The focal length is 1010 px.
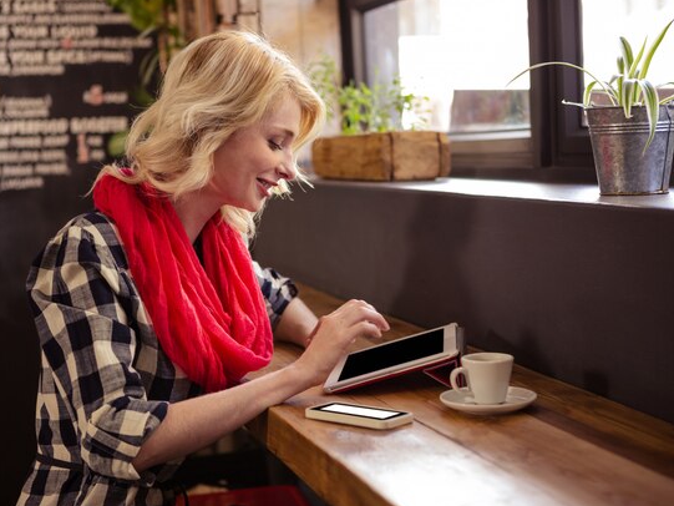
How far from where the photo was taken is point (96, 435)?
150cm

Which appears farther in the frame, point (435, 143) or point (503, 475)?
point (435, 143)

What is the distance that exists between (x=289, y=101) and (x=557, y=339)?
0.63 meters

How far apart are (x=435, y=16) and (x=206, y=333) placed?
1.54 m

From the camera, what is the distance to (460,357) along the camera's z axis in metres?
1.68

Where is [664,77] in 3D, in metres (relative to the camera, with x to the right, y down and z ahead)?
(0.66, -0.35, 2.04)

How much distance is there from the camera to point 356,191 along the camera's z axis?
8.12 ft

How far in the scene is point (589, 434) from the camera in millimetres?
1414

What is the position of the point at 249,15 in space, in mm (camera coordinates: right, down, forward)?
(-289, -787, 3358)

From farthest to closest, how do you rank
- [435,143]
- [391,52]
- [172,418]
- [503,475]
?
[391,52]
[435,143]
[172,418]
[503,475]

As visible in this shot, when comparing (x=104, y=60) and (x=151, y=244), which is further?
(x=104, y=60)

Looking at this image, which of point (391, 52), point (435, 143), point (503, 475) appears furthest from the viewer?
point (391, 52)

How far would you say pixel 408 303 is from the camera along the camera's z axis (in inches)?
88.5

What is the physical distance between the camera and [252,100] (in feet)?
5.76

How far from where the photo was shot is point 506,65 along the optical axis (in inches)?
104

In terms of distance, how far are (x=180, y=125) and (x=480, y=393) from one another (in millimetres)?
677

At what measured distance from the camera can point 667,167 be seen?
1.72m

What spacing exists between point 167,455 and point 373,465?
0.38 meters

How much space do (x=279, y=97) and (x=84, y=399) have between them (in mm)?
628

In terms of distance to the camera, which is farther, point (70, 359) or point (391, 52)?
point (391, 52)

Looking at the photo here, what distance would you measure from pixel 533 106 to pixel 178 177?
946mm

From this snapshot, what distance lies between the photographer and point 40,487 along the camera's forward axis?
174 centimetres

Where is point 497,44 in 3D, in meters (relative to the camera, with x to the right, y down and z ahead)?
(0.42, -0.55, 2.67)
